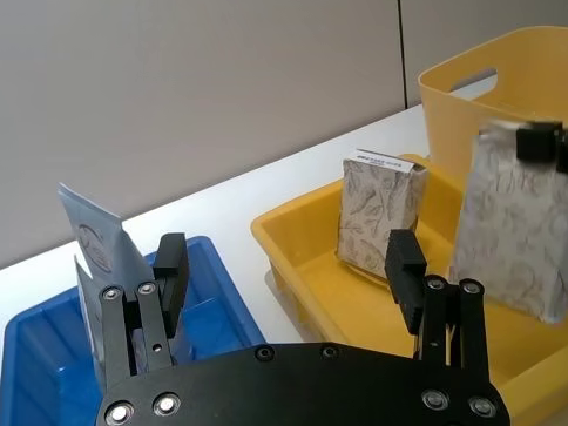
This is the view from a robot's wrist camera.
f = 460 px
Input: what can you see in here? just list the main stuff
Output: black gripper, plastic bins, a basket, patterned packs
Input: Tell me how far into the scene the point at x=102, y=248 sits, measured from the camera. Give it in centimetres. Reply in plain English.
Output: Around 28.7 centimeters.
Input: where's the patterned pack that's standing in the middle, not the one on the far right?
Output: it's in the yellow bin, near the back corner.
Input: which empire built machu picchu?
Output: the inca empire
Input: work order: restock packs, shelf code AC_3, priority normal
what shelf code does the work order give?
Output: the work order gives shelf code AC_3.
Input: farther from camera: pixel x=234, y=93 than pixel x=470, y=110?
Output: yes
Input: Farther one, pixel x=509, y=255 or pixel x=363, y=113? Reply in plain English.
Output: Pixel x=363, y=113 is the more distant one.
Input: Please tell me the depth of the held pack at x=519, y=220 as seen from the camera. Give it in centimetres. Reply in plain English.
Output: Depth: 25.7 centimeters.
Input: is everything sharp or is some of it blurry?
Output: most of it is fairly clear, but the pack on the far right looks blurry.
